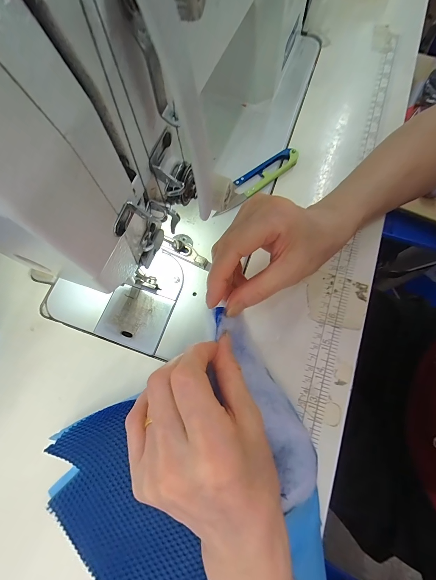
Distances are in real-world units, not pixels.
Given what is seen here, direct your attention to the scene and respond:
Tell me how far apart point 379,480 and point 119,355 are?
13.99 inches

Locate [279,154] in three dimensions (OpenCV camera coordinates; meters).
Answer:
(0.069, -0.152, 0.302)

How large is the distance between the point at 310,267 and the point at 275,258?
0.03 m

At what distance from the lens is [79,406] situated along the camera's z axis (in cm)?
23.7

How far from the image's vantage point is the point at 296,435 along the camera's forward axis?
0.595 feet

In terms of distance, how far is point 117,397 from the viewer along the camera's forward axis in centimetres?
23.6

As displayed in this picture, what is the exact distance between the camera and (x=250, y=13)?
0.794ft

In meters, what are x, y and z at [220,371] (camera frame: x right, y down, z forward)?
(0.002, 0.051, 0.169)

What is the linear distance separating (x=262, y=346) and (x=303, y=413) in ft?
0.21

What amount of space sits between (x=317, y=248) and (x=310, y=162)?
158mm

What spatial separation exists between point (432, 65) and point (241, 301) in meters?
0.80

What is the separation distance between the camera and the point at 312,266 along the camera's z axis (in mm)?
200

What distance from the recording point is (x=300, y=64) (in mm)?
354

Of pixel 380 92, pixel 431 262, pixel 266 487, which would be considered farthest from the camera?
pixel 431 262

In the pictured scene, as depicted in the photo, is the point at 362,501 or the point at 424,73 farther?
the point at 424,73

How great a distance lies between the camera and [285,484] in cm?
16.9

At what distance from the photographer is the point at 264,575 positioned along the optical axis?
0.14 meters

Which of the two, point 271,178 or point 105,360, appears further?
point 271,178

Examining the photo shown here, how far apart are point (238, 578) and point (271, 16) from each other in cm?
42.9

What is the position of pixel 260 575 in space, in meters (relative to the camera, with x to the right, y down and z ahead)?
(0.022, 0.149, 0.140)

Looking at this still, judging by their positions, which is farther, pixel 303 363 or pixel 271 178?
pixel 271 178

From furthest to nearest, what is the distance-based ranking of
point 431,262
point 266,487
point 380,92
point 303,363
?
1. point 431,262
2. point 380,92
3. point 303,363
4. point 266,487

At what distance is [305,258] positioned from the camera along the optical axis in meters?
0.19
